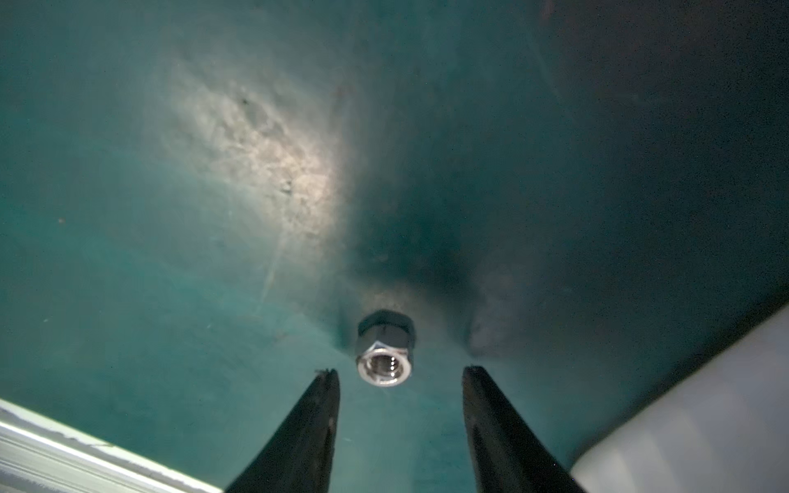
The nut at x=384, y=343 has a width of 0.019 meters.
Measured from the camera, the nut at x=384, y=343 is 0.090 meters away.
